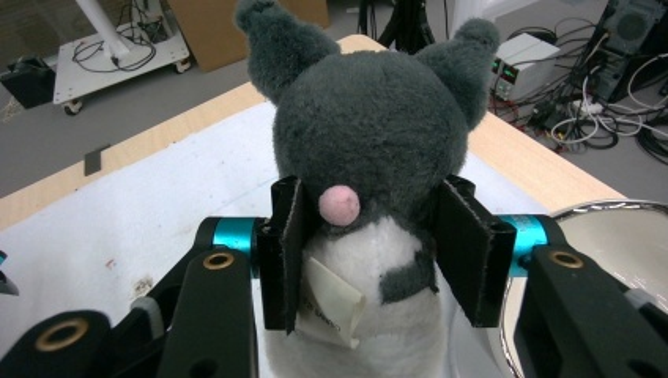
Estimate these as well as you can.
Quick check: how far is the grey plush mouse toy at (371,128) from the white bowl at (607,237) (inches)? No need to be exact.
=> 7in.
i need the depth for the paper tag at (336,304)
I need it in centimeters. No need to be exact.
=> 8cm.
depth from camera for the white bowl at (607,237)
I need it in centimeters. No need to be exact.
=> 19cm.
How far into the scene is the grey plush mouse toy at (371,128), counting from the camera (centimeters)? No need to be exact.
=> 9cm.
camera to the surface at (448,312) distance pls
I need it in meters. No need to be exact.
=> 0.25m.
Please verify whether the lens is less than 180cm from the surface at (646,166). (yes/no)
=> Yes.
